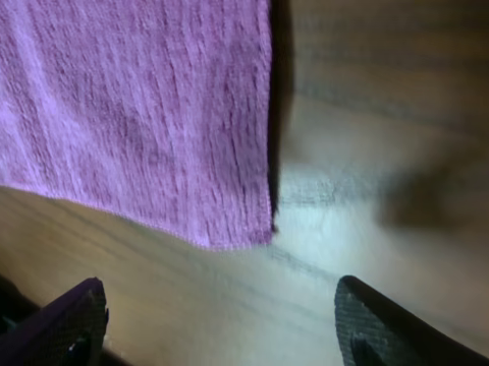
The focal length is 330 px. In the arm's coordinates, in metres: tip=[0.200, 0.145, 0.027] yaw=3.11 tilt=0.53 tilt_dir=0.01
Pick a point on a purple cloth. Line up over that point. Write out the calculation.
Purple cloth: pixel (87, 102)
Where the gripper would land: (270, 232)
Gap right in the image ≈ -0.087 m
Gap up in the image ≈ 0.041 m
Image right, in the arm's axes = (cos(yaw), sin(yaw)) = (cos(3.11), sin(3.11)) = (-1.000, 0.032)
Image up, in the arm's axes = (-sin(yaw), cos(yaw)) = (-0.032, -1.000)
Move = gap right * image right + gap up * image up = -0.087 * (-1.000, 0.032) + 0.041 * (-0.032, -1.000) = (0.086, -0.044) m
Goal = tip + move = (0.200, 0.145) + (0.086, -0.044) = (0.286, 0.101) m
Distance to move = sqrt(0.086^2 + (-0.044)^2) = 0.097 m
Lined up before the move (within 0.02 m)? 0.097 >= 0.02, so no
